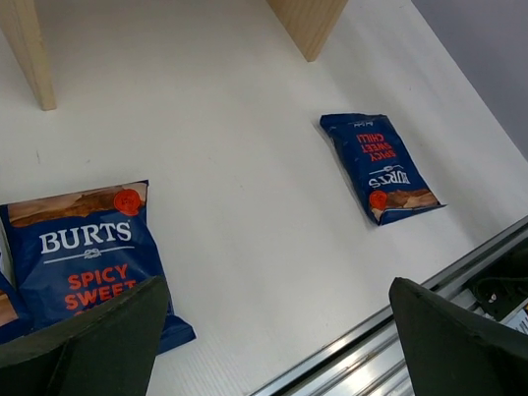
Prompt: is the bag @ <393, 192> on the gripper's right side
Return a boolean.
Response: true

Prompt: how far in front of the tool tip is the bag @ <393, 192>, along the approach
Answer in metres. Roughly is fine. Reply in plain English.
Response: The bag @ <393, 192> is 0.31 metres ahead.

